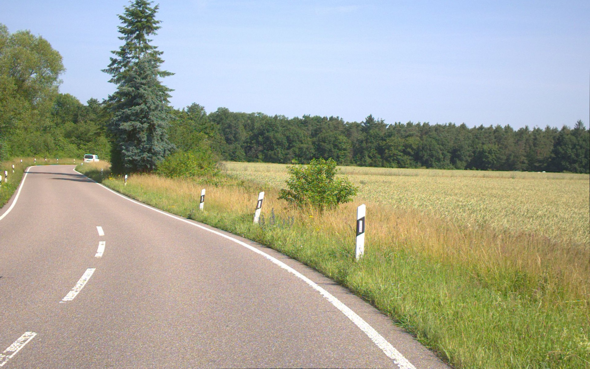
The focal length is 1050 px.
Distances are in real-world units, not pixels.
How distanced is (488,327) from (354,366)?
1844 millimetres

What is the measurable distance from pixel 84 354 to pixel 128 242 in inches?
508

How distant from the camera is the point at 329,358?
8437 millimetres

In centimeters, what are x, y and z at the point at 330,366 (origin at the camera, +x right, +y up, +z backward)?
(29, -143, -814)

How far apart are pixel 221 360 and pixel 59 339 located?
6.21ft

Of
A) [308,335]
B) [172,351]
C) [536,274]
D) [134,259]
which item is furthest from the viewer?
[134,259]

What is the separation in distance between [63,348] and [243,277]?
5.76m

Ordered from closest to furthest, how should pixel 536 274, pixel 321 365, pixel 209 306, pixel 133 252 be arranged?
1. pixel 321 365
2. pixel 209 306
3. pixel 536 274
4. pixel 133 252

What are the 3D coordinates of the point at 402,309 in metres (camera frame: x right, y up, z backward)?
(1.11, -1.30, -10.67)

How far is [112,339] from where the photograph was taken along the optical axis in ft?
30.7

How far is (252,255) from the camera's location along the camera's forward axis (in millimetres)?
18200

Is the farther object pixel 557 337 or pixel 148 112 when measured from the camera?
pixel 148 112

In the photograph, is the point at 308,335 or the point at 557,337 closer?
the point at 557,337

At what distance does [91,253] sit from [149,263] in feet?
7.58

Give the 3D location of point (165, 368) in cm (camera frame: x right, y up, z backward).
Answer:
(-98, -144, -812)

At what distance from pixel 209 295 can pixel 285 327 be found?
9.03 feet

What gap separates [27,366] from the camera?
8.23 m

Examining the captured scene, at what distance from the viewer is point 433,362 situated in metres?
8.19

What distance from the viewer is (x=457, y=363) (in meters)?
8.09

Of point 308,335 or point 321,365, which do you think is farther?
point 308,335

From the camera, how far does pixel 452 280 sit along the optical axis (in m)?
13.2

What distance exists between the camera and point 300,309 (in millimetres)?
11279

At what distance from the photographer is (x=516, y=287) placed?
530 inches
